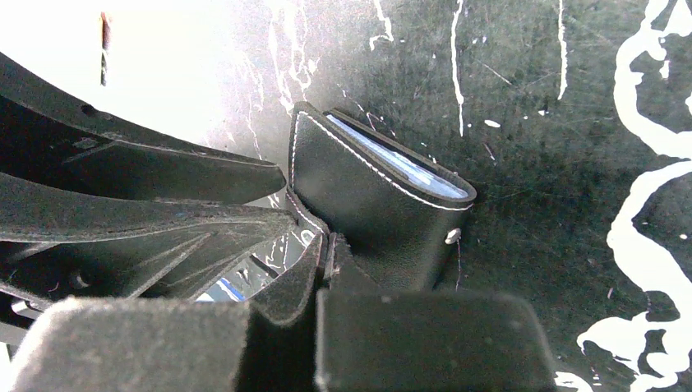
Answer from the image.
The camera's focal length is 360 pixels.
[request] For the spot at pixel (492, 47) and the spot at pixel (181, 86), whose distance to the camera is larger?
[reply] The spot at pixel (181, 86)
[request] Okay, the spot at pixel (256, 245) versus the spot at pixel (415, 159): which one's closer to the camera?
[reply] The spot at pixel (415, 159)
[request] Of the spot at pixel (341, 150) and the spot at pixel (602, 175), which has the smaller depth?
[reply] The spot at pixel (602, 175)
